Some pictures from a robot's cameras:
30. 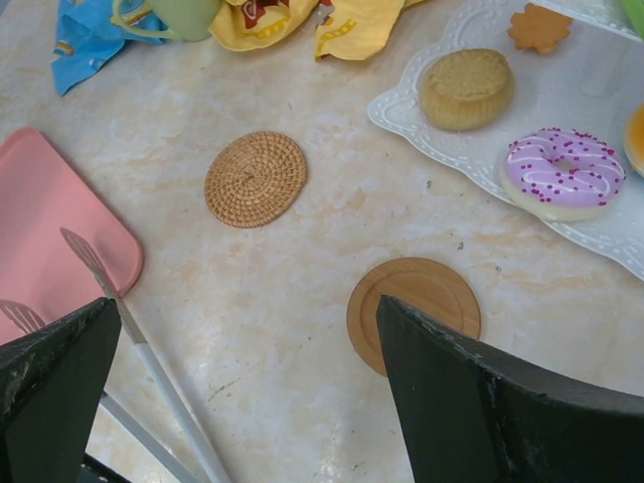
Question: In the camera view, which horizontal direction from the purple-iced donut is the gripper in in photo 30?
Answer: Left

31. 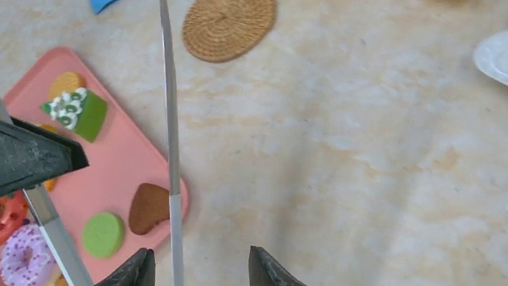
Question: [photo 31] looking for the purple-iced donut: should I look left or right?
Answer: Left

